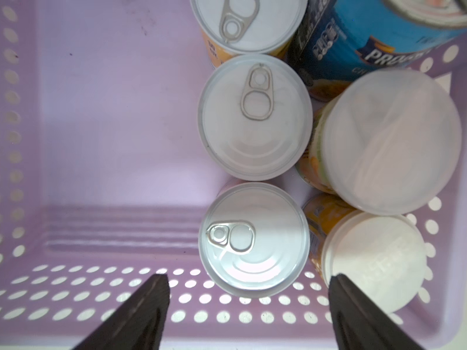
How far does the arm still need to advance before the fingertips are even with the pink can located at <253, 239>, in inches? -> 1.6 in
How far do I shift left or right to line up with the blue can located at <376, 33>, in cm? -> Right: 5.8 cm
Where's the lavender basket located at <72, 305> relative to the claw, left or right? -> Left
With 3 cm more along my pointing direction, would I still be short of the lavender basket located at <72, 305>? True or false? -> False
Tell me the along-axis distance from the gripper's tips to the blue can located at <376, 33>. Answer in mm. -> 49 mm
